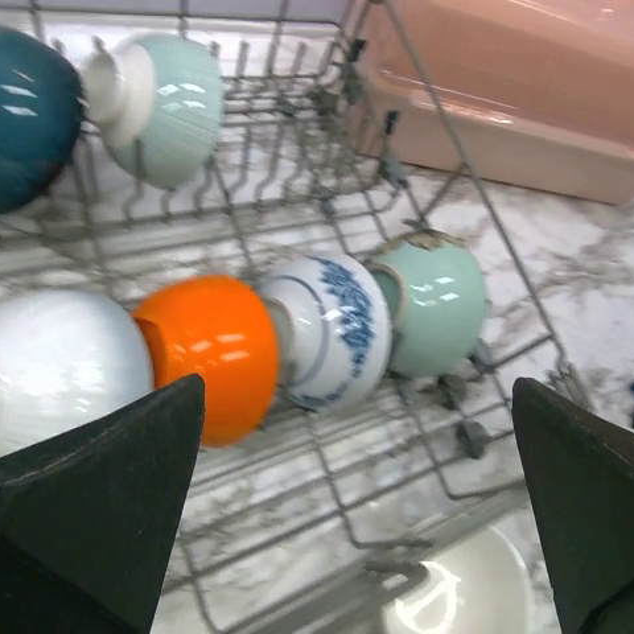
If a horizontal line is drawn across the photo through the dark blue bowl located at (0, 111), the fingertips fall below it.
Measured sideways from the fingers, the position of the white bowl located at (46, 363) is 157 mm to the left.
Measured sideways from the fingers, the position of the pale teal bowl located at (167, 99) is 135 mm to the left.
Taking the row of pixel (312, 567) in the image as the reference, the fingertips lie above it.
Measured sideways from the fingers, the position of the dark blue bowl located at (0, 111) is 212 mm to the left.
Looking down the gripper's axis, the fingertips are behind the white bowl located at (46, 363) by 65 mm.
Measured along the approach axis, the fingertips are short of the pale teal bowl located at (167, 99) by 253 mm.
